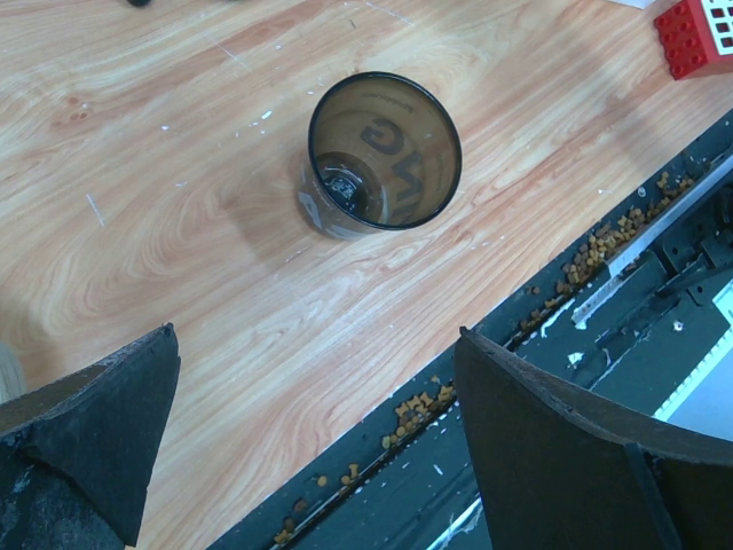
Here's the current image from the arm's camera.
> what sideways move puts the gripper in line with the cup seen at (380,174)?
4.3 cm right
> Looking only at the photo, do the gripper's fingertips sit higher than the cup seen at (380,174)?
no
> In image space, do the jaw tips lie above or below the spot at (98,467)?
above
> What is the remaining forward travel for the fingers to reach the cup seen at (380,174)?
19.8 cm
